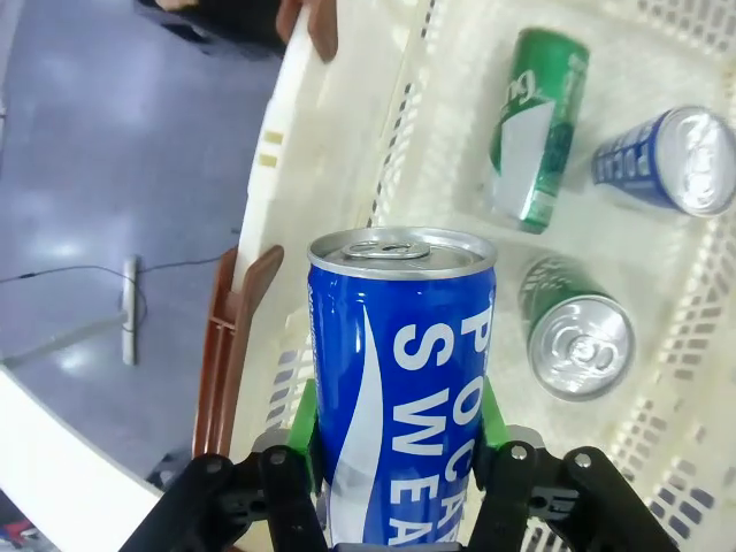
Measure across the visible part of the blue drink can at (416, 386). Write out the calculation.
True size ~ 4.4 cm
Edge pixels: (317, 386), (482, 386)
Size in pixels = 482 - 317 = 165 px
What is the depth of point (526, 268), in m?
0.290
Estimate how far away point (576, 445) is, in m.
0.299
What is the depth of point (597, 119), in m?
0.253
